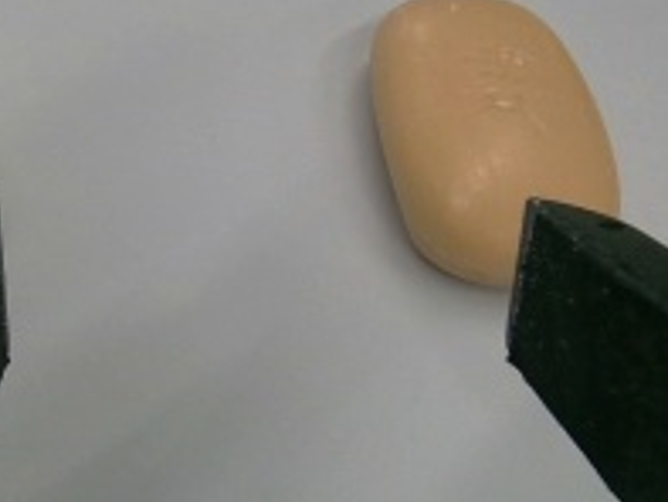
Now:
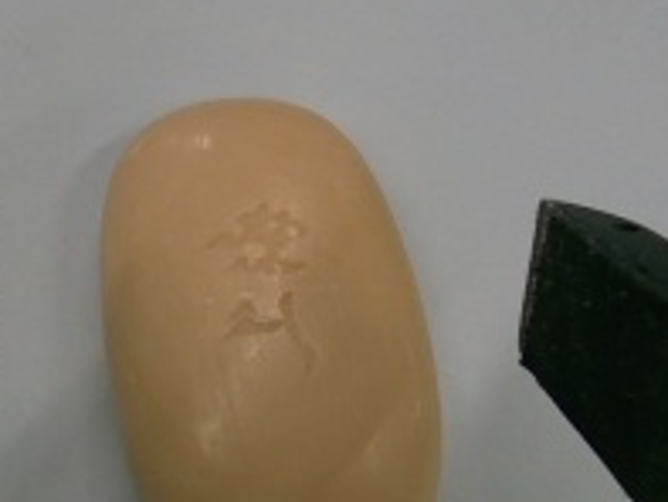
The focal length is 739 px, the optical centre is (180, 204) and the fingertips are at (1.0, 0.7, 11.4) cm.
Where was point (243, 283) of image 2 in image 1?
[489, 83]
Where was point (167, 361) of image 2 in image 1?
[437, 124]
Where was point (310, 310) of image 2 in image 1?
[534, 105]
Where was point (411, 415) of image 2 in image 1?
[604, 175]
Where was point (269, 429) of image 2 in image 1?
[511, 167]
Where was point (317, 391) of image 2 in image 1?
[543, 150]
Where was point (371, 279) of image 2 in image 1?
[574, 96]
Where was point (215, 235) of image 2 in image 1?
[467, 56]
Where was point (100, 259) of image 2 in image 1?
[368, 79]
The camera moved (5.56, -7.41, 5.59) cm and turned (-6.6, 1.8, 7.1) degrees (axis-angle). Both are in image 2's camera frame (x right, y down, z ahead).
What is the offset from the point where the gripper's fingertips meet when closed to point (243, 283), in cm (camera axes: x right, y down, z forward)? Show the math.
Same point in image 1: (489, 83)
Lens distortion: small
Corrected for the turn = (489, 83) rotated by (6.6, -1.8, -7.1) degrees = (448, -41)
Parallax in y = -41 - 283 = -324 px
Pixels from centre = -41 - 204 = -245 px
Depth = (focal length × move down - pixels from centre × move ahead) / parallax = (739 × (-7.41) - (-245) × 5.59) / (-324) = (-5475.99 - (-1369.55)) / (-324) = -4106.44 / (-324) = 12.7 cm
Right of the camera = (x - centre x) × depth / focal length = (243 - 180) × 12.7 / 739 = 1.1 cm
Down from the camera = (y - centre y) × depth / focal length = (283 - 204) × 12.7 / 739 = 1.4 cm
From the fingertips = (right, down, depth) - fingertips = (1.1, 1.4, 12.7) - (1.0, 0.7, 11.4) = (0.1, 0.7, 1.3) cm
Would closing now pinch that exact spot? maybe
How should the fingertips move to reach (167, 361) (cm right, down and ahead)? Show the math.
Same point in image 1: (437, 124)
Lens distortion: small
Corrected for the turn = (437, 124) rotated by (6.6, -1.8, -7.1) degrees = (399, 7)
Parallax in y = 7 - 361 = -354 px
Pixels from centre = 7 - 204 = -197 px
Depth = (focal length × move down - pixels from centre × move ahead) / parallax = (739 × (-7.41) - (-197) × 5.59) / (-354) = (-5475.99 - (-1101.23)) / (-354) = -4374.76 / (-354) = 12.4 cm
Right of the camera = (x - centre x) × depth / focal length = (167 - 180) × 12.4 / 739 = -0.2 cm
Down from the camera = (y - centre y) × depth / focal length = (361 - 204) × 12.4 / 739 = 2.6 cm
From the fingertips = (right, down, depth) - fingertips = (-0.2, 2.6, 12.4) - (1.0, 0.7, 11.4) = (-1.2, 1.9, 1.0) cm
Would closing now pinch that exact spot? no
